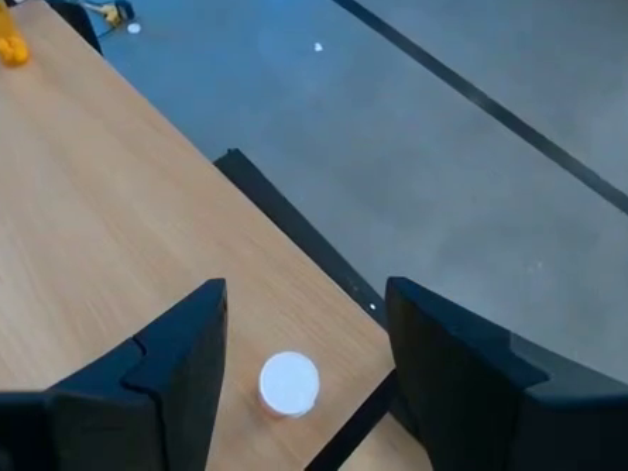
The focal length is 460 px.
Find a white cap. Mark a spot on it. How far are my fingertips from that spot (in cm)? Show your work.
Where the fingertips would meet: pixel (315, 295), depth ≈ 10.9 cm
White cap: pixel (287, 380), depth ≈ 19.8 cm
Ahead = object depth - fingertip depth = 19.8 - 10.9 = 8.9 cm
Right of the fingertips ≈ -0.3 cm
Down from the fingertips ≈ 5.2 cm
Distance = √(ahead² + right² + down²) = √(8.9² + (-0.3)² + 5.2²) = 10.3 cm
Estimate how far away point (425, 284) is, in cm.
134.2
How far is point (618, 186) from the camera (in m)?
1.554
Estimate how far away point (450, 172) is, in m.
1.526
